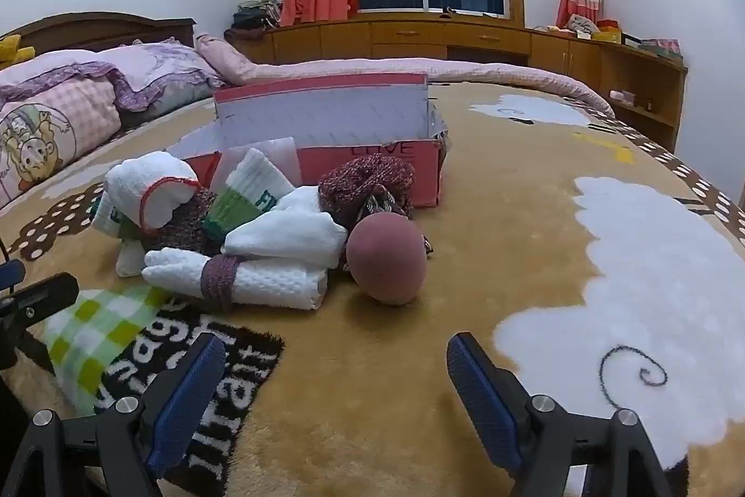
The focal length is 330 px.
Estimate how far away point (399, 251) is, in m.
0.145
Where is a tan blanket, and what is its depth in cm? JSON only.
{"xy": [615, 290], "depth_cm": 14.5}
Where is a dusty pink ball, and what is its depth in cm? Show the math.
Location: (385, 253)
Edge pixels: (386, 212), (386, 303)
Size in the image = 303 - 212 = 91 px
True size ≈ 4.3 cm
Distance = focal length × true size / size in the image = 330 × 4.3 / 91 = 15.6 cm
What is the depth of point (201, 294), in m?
0.169
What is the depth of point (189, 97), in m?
1.028
